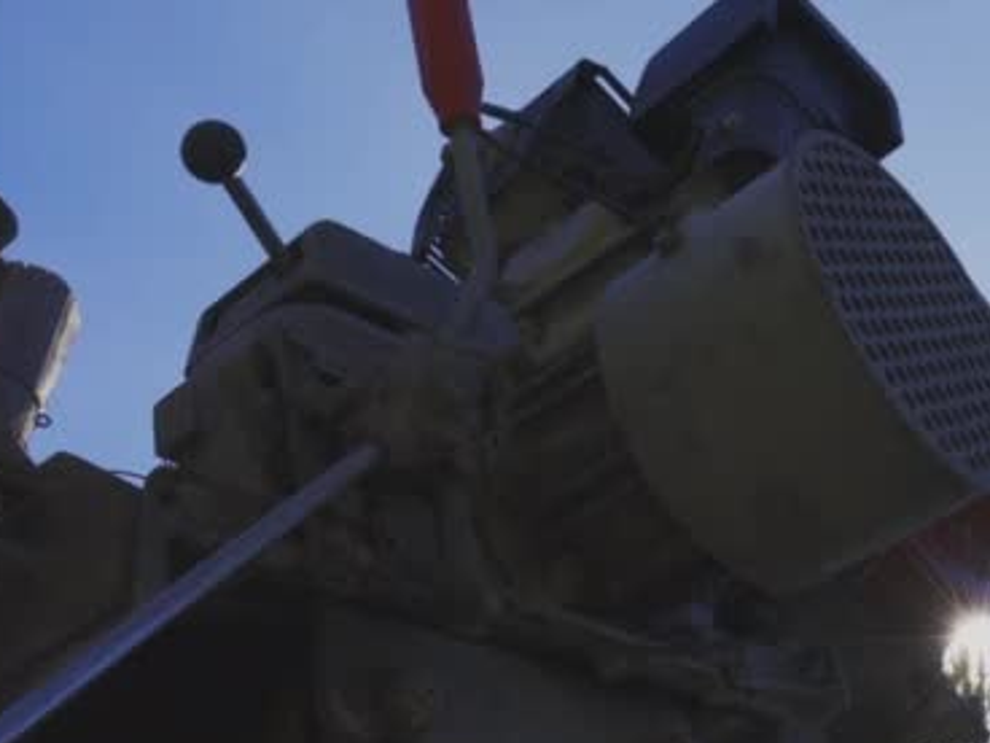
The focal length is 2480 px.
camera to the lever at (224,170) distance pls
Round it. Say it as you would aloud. One hundred forty-six centimetres.
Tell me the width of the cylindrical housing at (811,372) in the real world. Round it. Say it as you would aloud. Twenty-one centimetres.
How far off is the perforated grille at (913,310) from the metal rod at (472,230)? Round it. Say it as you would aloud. Twenty-six centimetres.
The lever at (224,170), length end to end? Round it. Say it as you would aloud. Nine centimetres.
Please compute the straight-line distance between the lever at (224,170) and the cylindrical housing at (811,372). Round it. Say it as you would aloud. Forty centimetres.
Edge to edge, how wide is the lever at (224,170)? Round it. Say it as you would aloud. Three centimetres.
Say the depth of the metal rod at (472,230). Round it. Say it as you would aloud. One hundred forty-two centimetres.
